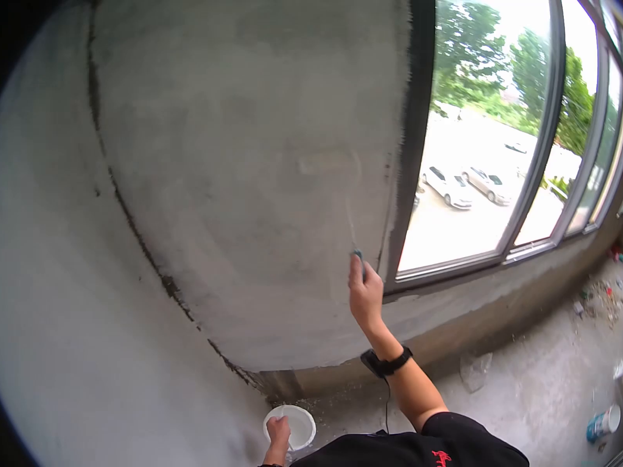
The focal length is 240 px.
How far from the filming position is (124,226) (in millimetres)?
377

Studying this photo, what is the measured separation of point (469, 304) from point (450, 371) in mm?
873

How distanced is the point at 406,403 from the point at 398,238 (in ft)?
1.268

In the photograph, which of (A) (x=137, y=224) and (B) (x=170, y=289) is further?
(B) (x=170, y=289)

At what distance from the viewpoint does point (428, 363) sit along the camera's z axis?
1.340m

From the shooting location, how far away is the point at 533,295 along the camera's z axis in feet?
3.818

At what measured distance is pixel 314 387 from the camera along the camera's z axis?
1164mm

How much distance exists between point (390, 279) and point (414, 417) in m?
0.399

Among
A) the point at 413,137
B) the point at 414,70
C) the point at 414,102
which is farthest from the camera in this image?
the point at 413,137

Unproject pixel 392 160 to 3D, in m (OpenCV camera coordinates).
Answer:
(0.153, -0.143, 0.426)

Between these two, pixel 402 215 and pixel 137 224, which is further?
pixel 402 215

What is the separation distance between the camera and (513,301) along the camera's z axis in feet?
3.558

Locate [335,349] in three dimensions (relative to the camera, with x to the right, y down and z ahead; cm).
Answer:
(9.1, 45.8, 87.0)

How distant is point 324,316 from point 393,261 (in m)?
0.279

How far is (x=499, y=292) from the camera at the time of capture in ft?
3.081

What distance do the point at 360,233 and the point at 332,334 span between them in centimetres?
45.3

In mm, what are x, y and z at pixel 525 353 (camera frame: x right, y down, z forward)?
(1880, 1052, 1271)

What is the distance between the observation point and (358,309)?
0.409 meters

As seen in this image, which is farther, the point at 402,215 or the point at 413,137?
the point at 402,215

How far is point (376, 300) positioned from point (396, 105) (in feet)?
1.177

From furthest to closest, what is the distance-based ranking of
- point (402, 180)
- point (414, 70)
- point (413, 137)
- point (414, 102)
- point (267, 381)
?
point (267, 381), point (402, 180), point (413, 137), point (414, 102), point (414, 70)

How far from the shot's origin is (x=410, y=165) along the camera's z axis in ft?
1.457

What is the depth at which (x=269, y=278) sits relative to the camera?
0.576m
